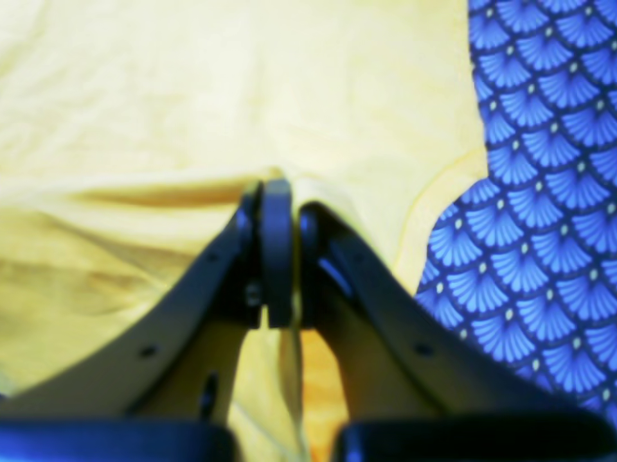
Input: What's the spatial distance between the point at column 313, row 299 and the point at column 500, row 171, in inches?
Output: 6.8 in.
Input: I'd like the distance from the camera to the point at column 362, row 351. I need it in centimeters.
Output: 7.5 cm.
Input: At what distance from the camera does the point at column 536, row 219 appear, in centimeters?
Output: 21.4 cm.
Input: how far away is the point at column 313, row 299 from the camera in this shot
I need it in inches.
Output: 4.0 in.
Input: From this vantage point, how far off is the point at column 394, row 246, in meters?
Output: 0.207 m.
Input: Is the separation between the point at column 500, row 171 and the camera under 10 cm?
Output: No.
